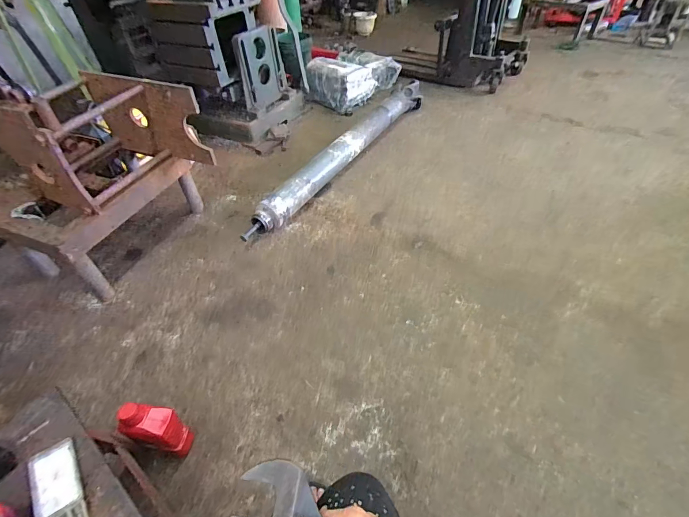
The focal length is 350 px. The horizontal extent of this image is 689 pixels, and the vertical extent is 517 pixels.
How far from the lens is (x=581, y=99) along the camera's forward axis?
222.1 centimetres

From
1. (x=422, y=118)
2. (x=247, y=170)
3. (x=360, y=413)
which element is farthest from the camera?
(x=422, y=118)

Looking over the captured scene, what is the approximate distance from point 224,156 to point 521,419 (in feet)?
6.120

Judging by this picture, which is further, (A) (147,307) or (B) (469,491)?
(A) (147,307)

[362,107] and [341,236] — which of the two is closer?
[341,236]

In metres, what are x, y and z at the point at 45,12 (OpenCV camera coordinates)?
(-1.408, -1.157, 1.648)

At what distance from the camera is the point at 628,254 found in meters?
1.302

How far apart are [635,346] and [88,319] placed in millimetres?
1716

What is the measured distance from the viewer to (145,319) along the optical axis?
3.843 ft

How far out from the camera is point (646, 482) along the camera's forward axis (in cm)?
82.4

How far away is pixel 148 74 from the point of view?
1866mm

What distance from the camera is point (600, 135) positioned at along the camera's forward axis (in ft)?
6.019

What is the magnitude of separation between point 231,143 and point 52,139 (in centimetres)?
119.1

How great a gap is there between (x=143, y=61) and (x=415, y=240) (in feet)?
5.546

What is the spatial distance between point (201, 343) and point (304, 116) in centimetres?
162.9

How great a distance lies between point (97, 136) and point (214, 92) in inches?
26.43

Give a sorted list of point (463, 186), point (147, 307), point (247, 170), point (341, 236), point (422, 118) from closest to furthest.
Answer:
point (147, 307)
point (341, 236)
point (463, 186)
point (247, 170)
point (422, 118)

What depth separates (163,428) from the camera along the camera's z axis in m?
0.794

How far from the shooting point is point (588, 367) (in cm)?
102.2

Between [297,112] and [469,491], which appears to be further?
[297,112]

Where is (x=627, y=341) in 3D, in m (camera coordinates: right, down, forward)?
(0.857, 0.250, 1.058)

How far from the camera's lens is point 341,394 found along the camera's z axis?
3.280 ft

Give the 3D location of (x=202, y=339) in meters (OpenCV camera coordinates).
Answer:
(-0.463, 0.266, 1.143)
